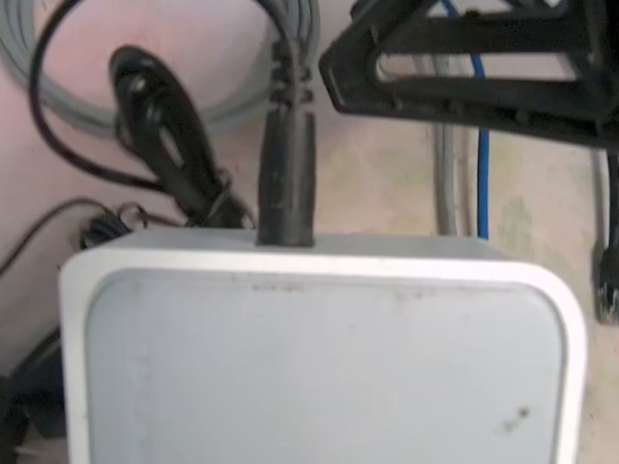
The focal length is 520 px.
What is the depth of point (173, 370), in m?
0.066
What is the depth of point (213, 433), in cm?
6.7
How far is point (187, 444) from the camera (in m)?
0.067
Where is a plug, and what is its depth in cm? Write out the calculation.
Position in the image: (613, 280)
Opposite edges: (613, 247), (613, 324)
Apparent size = 324 - 247 = 77 px
Actual size ≈ 4.2 cm
Distance from the camera = focal length * actual size / apparent size = 520 * 4.2 / 77 = 28.4 cm
